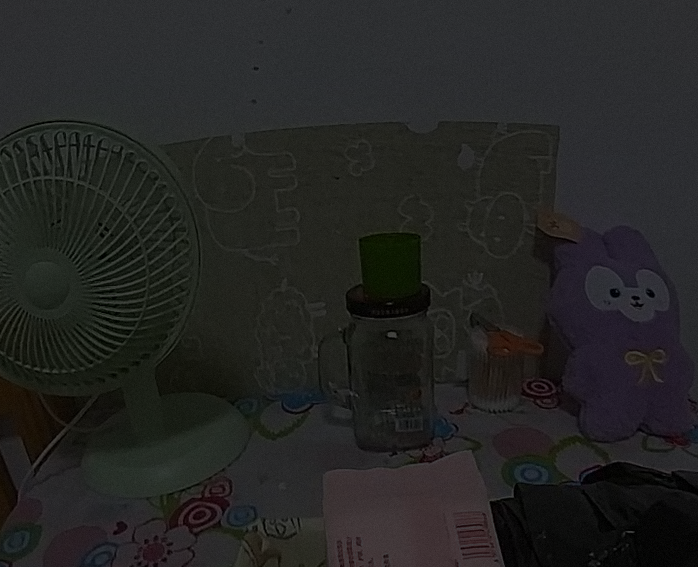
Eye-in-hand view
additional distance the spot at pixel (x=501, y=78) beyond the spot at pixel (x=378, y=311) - 3 inches
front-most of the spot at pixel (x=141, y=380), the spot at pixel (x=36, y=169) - the spot at pixel (x=36, y=169)
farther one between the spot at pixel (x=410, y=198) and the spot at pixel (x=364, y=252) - the spot at pixel (x=410, y=198)
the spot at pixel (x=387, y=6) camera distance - 22 inches
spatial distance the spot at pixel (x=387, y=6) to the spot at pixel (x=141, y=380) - 17 inches
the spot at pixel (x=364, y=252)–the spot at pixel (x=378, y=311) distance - 2 inches
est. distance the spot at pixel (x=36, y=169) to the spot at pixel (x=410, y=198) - 14 inches
